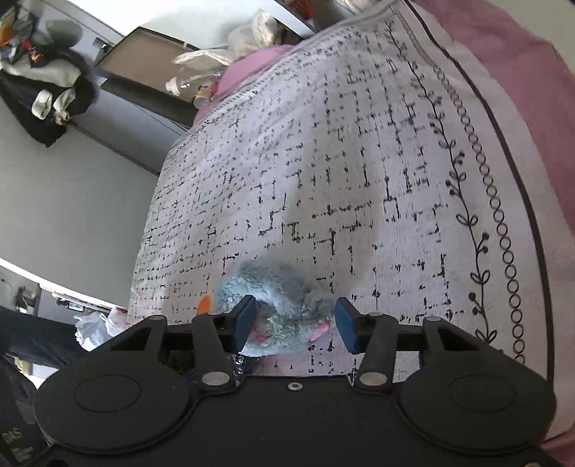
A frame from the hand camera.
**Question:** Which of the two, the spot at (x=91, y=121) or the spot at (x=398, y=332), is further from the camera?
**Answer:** The spot at (x=91, y=121).

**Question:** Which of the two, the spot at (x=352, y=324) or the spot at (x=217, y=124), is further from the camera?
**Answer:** The spot at (x=217, y=124).

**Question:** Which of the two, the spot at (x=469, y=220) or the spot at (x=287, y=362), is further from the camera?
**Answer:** The spot at (x=287, y=362).

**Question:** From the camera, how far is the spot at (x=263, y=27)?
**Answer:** 58.2 cm.

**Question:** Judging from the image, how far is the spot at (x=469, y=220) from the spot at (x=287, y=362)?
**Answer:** 20.2 cm.

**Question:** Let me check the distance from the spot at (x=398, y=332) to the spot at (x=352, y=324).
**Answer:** 2.2 cm.

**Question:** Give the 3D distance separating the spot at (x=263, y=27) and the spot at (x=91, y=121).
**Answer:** 127.9 cm.

